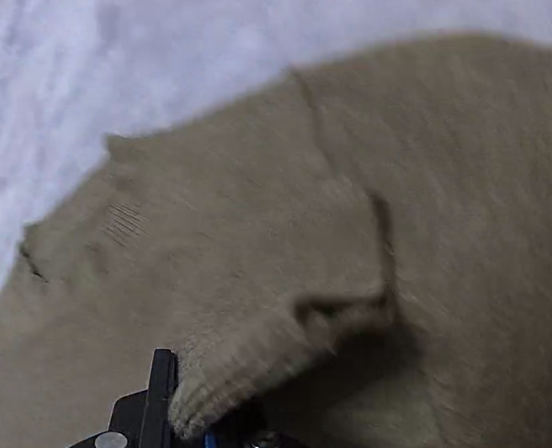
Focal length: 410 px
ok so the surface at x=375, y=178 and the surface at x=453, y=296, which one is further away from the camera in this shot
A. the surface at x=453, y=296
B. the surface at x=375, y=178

B. the surface at x=375, y=178

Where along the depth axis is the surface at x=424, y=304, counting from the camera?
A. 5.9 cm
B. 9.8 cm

B. 9.8 cm

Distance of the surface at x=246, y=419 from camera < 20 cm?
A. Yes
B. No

A. Yes

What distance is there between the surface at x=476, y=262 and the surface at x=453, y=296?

1.0 cm

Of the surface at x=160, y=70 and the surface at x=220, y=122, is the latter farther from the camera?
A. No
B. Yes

A. No

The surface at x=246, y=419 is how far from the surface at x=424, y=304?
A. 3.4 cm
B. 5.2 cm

B. 5.2 cm

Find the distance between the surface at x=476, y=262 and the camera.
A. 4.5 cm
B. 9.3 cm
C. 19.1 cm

B. 9.3 cm

